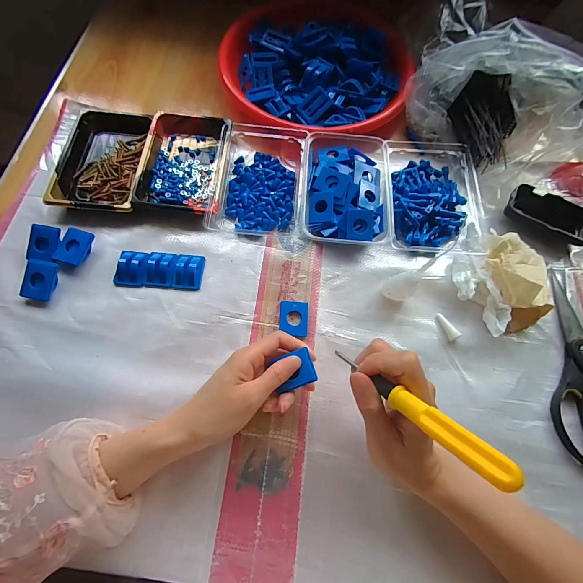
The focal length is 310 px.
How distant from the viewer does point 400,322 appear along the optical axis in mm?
374

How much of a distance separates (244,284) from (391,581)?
0.327 metres

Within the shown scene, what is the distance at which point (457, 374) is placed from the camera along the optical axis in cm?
35.5

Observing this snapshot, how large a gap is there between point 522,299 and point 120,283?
1.520ft

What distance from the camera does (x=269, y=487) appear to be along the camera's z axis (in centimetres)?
30.3

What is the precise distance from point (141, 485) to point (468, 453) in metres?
0.280

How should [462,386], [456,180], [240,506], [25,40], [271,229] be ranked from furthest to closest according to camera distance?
[25,40]
[456,180]
[271,229]
[462,386]
[240,506]

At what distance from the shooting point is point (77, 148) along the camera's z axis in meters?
0.427

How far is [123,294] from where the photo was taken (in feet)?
1.191

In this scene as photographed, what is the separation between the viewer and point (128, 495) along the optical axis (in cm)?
27.8

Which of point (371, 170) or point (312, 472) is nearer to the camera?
point (312, 472)

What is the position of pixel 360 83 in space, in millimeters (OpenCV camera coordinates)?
(106, -321, 473)

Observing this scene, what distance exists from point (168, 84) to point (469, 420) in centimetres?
63.6

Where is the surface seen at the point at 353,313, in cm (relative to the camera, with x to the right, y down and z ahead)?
(7.3, 2.6, 37.4)

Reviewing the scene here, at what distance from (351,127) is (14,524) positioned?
53.4cm

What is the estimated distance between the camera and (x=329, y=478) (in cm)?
31.4

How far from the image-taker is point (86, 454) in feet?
0.824

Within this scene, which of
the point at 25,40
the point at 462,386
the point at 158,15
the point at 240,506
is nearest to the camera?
the point at 240,506

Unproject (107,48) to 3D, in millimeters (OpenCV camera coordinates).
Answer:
(-310, -408, 503)

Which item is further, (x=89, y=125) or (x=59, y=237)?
(x=89, y=125)

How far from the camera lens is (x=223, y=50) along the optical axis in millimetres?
478

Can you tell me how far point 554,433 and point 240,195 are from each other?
0.453 metres

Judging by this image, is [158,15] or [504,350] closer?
[504,350]
